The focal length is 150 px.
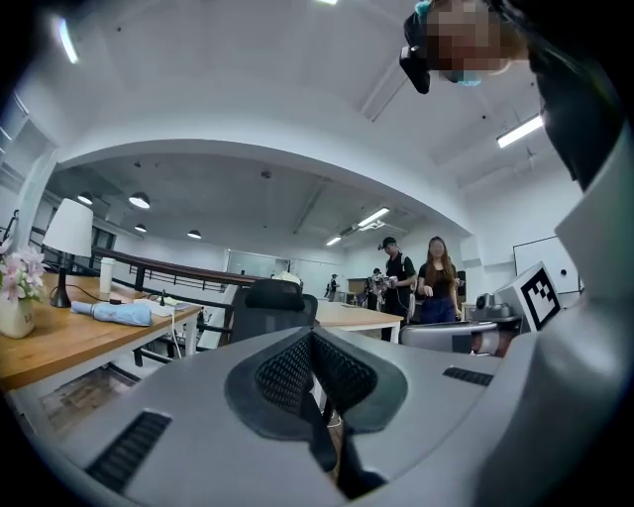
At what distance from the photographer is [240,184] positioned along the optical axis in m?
3.423

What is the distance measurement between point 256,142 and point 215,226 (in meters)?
4.754

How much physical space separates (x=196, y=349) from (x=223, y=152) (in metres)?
1.695

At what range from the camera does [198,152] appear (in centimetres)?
108.3

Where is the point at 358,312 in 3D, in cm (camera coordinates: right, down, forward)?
(42.2, 56.8, 138.3)

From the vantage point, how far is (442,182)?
2081 millimetres

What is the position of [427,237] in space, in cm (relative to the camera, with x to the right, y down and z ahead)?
(316.8, -49.5, 363.0)

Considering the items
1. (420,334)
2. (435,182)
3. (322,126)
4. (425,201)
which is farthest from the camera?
(435,182)

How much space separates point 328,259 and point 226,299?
3928 mm

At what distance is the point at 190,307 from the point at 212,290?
5502 mm

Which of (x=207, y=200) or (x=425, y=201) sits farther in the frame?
(x=207, y=200)

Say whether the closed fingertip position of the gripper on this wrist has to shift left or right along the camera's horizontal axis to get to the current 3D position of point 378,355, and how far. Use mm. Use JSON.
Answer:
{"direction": "right", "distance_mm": 19}

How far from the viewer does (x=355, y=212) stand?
14.808 ft

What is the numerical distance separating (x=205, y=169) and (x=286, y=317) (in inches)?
154.17

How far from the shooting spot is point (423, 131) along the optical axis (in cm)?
174.7

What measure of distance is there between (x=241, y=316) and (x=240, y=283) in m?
0.270

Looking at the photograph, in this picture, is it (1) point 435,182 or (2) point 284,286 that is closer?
(2) point 284,286

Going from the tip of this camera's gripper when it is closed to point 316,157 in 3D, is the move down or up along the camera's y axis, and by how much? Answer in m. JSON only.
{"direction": "up", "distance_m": 0.980}

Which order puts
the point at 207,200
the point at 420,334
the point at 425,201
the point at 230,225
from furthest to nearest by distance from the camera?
the point at 230,225, the point at 207,200, the point at 425,201, the point at 420,334

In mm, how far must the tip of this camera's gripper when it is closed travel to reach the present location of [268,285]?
805

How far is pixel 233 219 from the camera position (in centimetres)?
491.1

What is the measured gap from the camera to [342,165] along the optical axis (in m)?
1.364

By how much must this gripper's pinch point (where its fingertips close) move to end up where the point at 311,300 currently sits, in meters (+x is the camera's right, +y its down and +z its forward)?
(-0.029, 0.232, 0.794)

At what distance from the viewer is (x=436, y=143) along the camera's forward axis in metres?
1.871

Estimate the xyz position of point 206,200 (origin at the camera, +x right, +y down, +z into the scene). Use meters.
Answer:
(-3.336, -1.672, 3.876)

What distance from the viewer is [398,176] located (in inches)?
64.88

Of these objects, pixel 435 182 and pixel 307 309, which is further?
pixel 435 182
